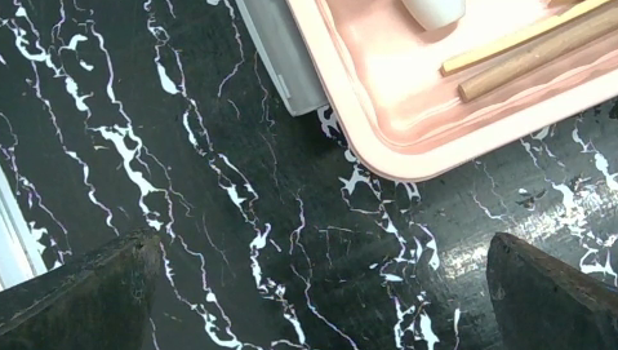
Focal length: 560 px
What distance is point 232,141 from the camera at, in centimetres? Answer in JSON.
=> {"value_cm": 42.1}
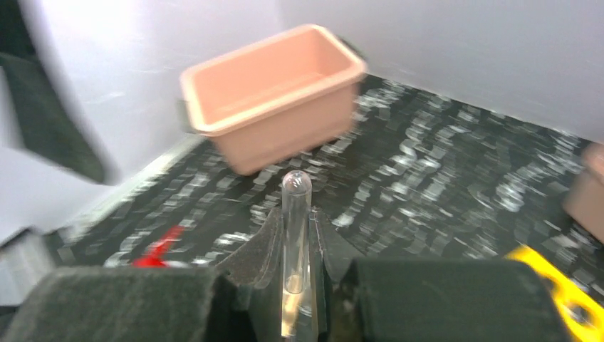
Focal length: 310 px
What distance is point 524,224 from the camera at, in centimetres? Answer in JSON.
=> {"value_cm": 43.3}
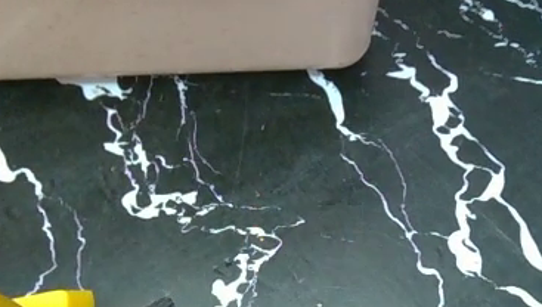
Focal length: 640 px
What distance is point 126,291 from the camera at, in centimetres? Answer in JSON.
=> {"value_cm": 26.4}
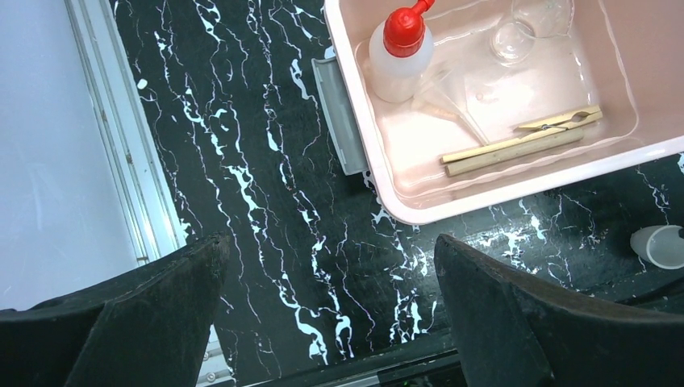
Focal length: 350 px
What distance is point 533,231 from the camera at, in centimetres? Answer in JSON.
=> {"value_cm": 40.1}
